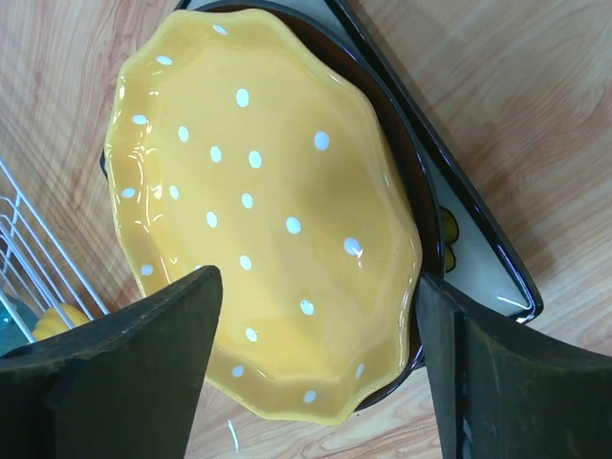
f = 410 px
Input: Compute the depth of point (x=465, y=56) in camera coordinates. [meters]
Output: 0.158 m
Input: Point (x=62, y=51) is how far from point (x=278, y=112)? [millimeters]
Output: 243 mm
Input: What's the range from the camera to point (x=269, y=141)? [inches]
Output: 7.0 in
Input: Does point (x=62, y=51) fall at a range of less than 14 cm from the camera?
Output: No
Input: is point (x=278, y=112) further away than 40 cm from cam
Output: No
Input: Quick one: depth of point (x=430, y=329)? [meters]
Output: 0.123 m
